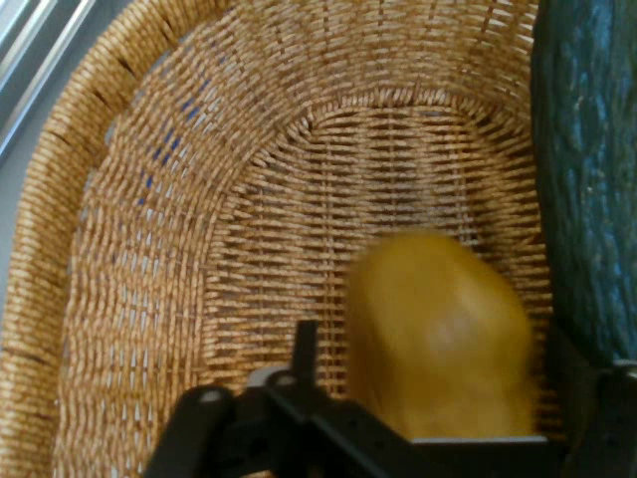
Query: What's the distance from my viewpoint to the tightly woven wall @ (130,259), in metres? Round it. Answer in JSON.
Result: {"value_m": 0.23}
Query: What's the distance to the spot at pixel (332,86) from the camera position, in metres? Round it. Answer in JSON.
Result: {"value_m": 0.27}
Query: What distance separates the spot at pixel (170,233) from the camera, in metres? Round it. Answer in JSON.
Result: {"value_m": 0.24}
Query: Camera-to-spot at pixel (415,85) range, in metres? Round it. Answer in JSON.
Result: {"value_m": 0.27}
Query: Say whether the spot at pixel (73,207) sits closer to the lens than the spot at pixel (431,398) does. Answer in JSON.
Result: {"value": false}
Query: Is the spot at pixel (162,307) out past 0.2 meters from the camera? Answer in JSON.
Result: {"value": true}
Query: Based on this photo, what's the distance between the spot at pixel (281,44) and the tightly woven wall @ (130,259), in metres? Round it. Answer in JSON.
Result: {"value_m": 0.11}
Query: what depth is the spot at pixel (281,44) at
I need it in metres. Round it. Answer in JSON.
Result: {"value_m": 0.25}
